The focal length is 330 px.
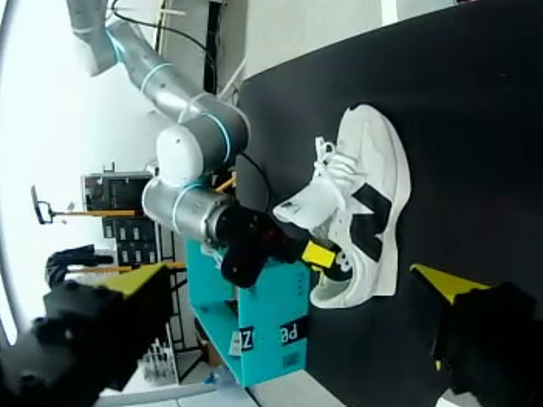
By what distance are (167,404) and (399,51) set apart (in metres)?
3.714

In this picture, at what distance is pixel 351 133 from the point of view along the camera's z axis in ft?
1.387

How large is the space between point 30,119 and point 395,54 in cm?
343.5

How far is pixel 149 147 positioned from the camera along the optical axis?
3199mm

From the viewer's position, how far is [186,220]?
0.535 m

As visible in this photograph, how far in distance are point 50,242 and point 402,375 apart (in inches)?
138.30

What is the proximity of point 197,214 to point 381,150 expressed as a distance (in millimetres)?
301

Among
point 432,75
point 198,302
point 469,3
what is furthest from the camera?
point 198,302

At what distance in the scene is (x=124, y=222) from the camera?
2795 mm

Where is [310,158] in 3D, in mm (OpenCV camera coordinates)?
(75, -86, 622)

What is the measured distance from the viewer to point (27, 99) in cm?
248.9

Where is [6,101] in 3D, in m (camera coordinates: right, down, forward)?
(-2.720, -0.901, 2.381)

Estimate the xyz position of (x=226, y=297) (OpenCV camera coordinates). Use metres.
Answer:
(-0.145, 0.307, 1.019)

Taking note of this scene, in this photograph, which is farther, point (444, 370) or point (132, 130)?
point (132, 130)

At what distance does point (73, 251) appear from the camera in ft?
7.980

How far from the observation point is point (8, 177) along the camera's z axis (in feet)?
8.347

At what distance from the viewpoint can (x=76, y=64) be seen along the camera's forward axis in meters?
2.655

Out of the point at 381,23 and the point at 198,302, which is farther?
the point at 381,23

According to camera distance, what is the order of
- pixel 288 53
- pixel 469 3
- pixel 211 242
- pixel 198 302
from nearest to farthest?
pixel 469 3 < pixel 211 242 < pixel 198 302 < pixel 288 53

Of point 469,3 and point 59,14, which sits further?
point 59,14

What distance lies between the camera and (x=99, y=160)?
9.762 feet

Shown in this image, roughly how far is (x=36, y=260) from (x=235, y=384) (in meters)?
2.513

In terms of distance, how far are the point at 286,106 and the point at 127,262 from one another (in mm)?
2678
